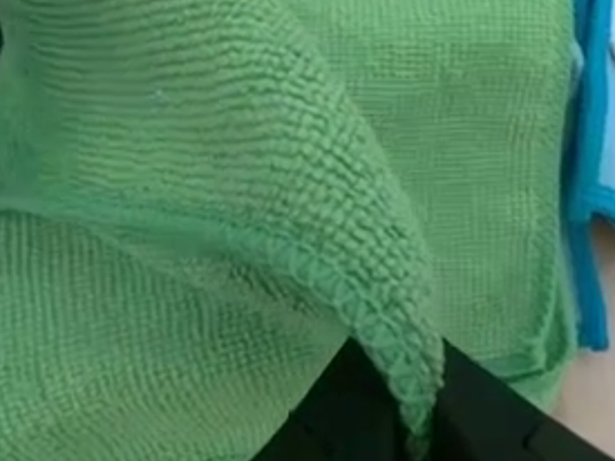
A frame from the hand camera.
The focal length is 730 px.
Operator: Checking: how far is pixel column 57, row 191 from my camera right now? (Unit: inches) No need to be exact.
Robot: Close to 5 inches.
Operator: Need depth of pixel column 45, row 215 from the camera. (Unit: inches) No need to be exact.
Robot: 5 inches or so.
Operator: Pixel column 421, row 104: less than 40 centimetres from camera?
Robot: Yes
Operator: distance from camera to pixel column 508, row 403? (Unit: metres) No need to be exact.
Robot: That's 0.08 metres.
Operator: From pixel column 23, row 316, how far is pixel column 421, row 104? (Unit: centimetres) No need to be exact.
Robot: Around 10 centimetres.
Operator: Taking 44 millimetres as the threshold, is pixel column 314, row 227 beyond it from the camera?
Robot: Yes
